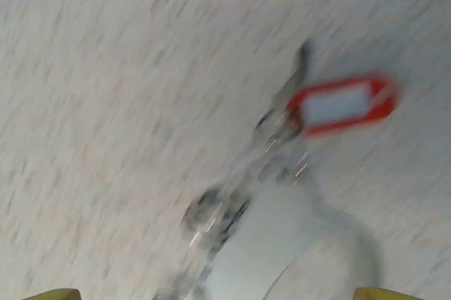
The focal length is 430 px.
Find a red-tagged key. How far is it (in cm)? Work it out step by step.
Pixel: (341, 100)
Edges: (290, 115), (399, 91)
Apparent span = √((399 - 290)² + (115 - 91)²) = 112 px
True span ≈ 5.0 cm
Depth = focal length × true span / apparent span = 430 × 5.0 / 112 = 19.2 cm
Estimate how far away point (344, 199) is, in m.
0.197
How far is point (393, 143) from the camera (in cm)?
19.4
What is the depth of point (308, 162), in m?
0.203
